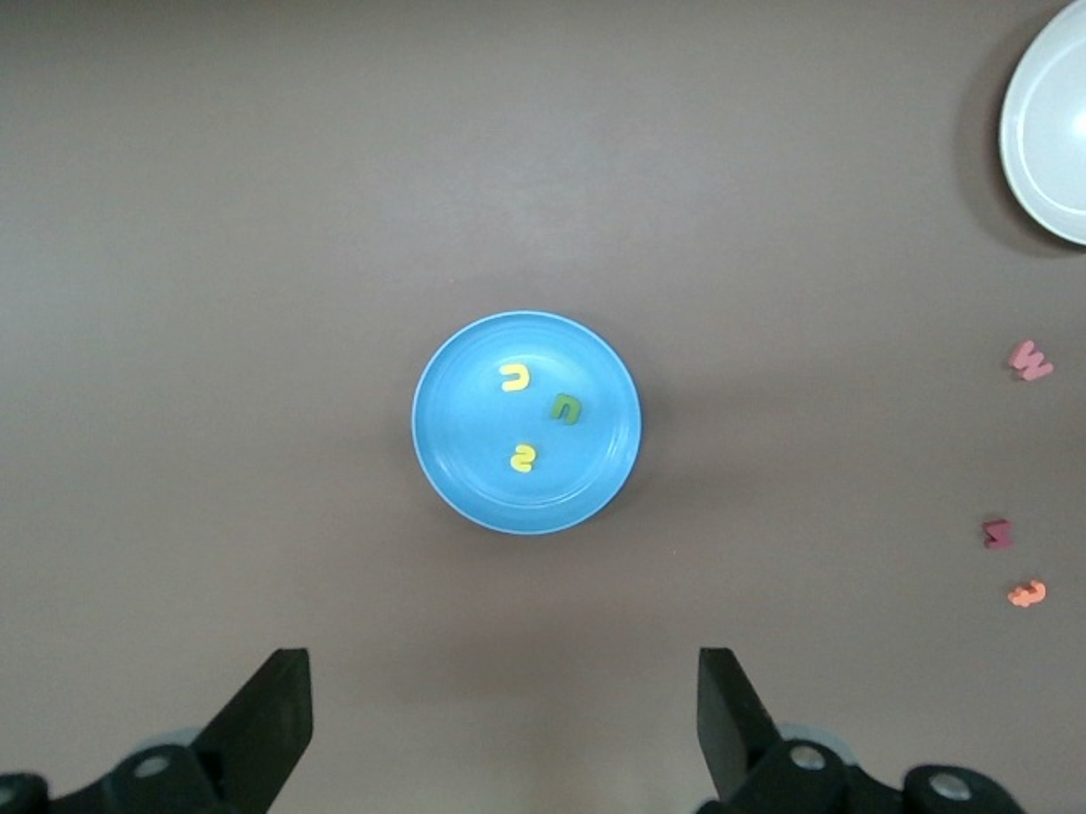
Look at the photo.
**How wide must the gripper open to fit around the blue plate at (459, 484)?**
roughly 198 millimetres

